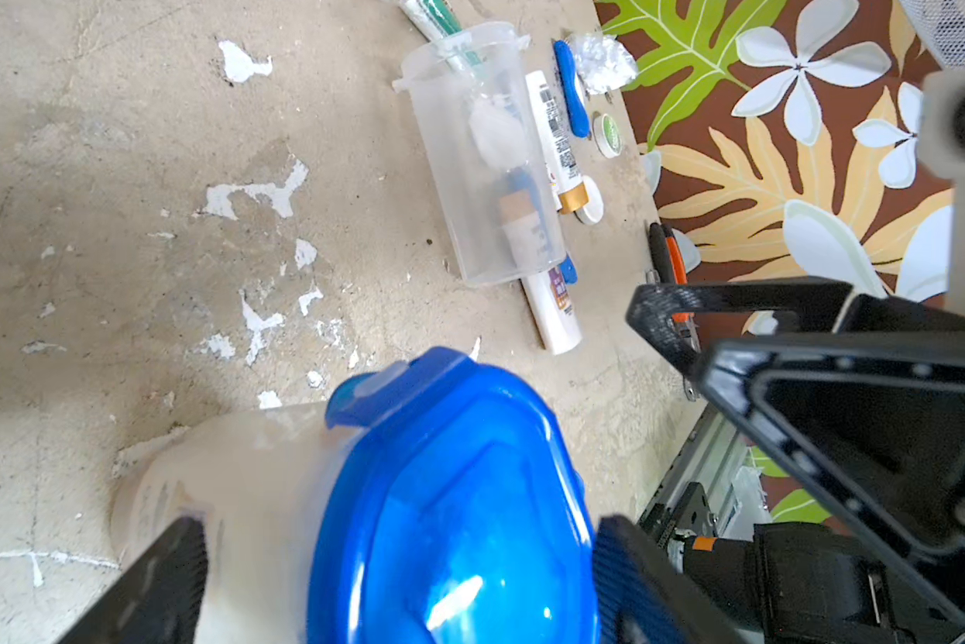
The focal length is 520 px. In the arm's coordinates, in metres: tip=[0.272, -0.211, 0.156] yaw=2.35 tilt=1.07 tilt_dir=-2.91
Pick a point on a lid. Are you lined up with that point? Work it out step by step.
Lid: at (450, 581)
Spot straight below the gripper: (408, 546)
Gap right in the picture ≈ 0.009 m
Gap up in the picture ≈ -0.006 m
Picture right, in the arm's axes = (cos(yaw), sin(yaw)) = (cos(2.35), sin(2.35)) = (-0.703, 0.711)
Picture up, in the arm's axes = (-sin(yaw), cos(yaw)) = (-0.711, -0.703)
Move = gap right · picture right + gap up · picture up = 0.009 · (-0.703, 0.711) + (-0.006) · (-0.711, -0.703) = (-0.002, 0.011) m
Goal = tip + move = (0.272, -0.211) + (-0.002, 0.011) = (0.270, -0.200) m
Distance to move = √((-0.002)² + 0.011²) = 0.011 m
Lined up (within 0.02 m)? 0.011 < 0.02, so yes
